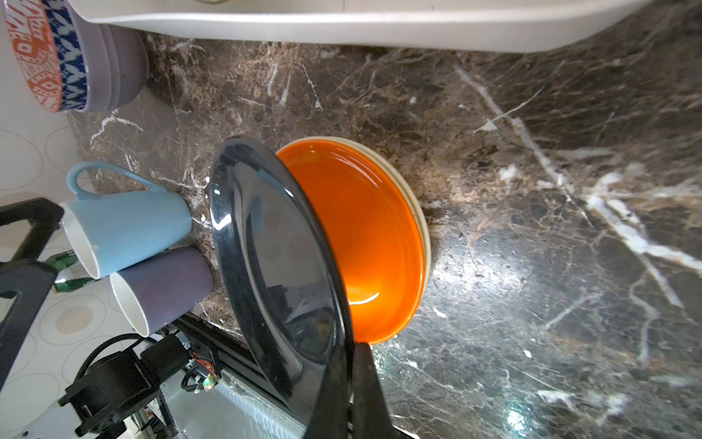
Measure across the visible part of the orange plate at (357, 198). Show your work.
True size ~ 12.5 cm
Edge pixels: (326, 140), (405, 325)
Apparent size = sqrt((405 - 326)**2 + (325 - 140)**2) = 201 px
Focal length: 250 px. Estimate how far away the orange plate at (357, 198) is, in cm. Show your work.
Depth = focal length * true size / apparent size = 250 * 12.5 / 201 = 15.5 cm
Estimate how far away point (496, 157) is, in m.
0.138
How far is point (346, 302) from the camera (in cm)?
8.8
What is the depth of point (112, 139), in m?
0.396
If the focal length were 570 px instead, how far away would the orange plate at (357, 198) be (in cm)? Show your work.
Depth = focal length * true size / apparent size = 570 * 12.5 / 201 = 35.4 cm
